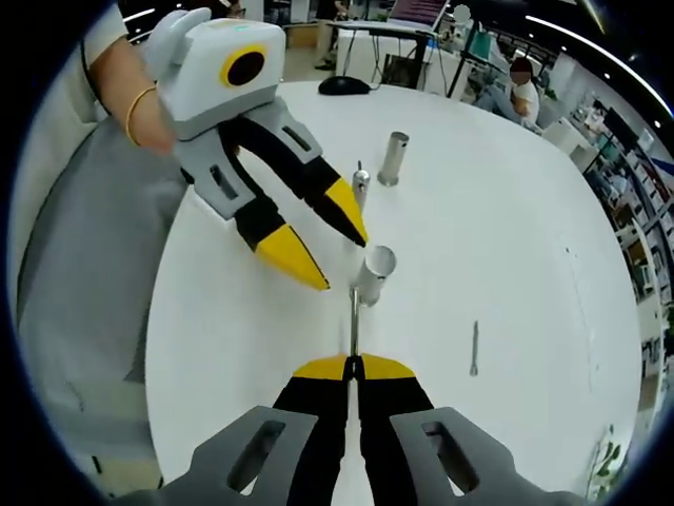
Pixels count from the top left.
pixel (398, 79) camera distance: 1854 mm
3D distance between pixel (444, 117) and pixel (398, 79): 2251 mm
pixel (444, 117) z-depth: 380 mm
pixel (506, 208) camera distance: 264 mm
depth of pixel (311, 237): 211 mm
pixel (248, 77) depth value: 81 mm
pixel (415, 153) rearward offset from pixel (380, 367): 200 mm
dist pixel (311, 237) to pixel (415, 153): 206 mm
